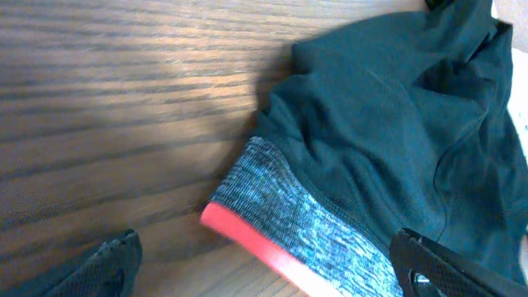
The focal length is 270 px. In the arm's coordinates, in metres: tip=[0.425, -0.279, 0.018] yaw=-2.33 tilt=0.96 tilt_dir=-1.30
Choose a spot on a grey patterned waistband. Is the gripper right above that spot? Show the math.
Grey patterned waistband: at (261, 190)
Where the gripper would land: (223, 242)
Offset right in the image ≈ 0.013 m
Offset up in the image ≈ 0.024 m
Image right, in the arm's axes = (cos(yaw), sin(yaw)) = (cos(-2.33), sin(-2.33)) = (-0.688, -0.725)
Image up, in the arm's axes = (-sin(yaw), cos(yaw)) = (0.725, -0.688)
Move = offset right * image right + offset up * image up = 0.013 * (-0.688, -0.725) + 0.024 * (0.725, -0.688) = (0.008, -0.026) m
Target = tip + move = (0.425, -0.279) + (0.008, -0.026) = (0.433, -0.305) m
Distance to move = sqrt(0.008^2 + (-0.026)^2) = 0.027 m
Lined up (within 0.02 m)? 0.027 >= 0.02, so no
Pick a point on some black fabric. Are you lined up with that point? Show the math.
Black fabric: at (385, 120)
Where the gripper would land: (223, 242)
Offset right in the image ≈ 0.102 m
Offset up in the image ≈ 0.078 m
Image right, in the arm's axes = (cos(yaw), sin(yaw)) = (cos(-2.33), sin(-2.33)) = (-0.688, -0.725)
Image up, in the arm's axes = (-sin(yaw), cos(yaw)) = (0.725, -0.688)
Move = offset right * image right + offset up * image up = 0.102 * (-0.688, -0.725) + 0.078 * (0.725, -0.688) = (-0.014, -0.128) m
Target = tip + move = (0.425, -0.279) + (-0.014, -0.128) = (0.411, -0.407) m
Distance to move = sqrt((-0.014)^2 + (-0.128)^2) = 0.129 m
Lined up (within 0.02 m)? 0.129 >= 0.02, so no
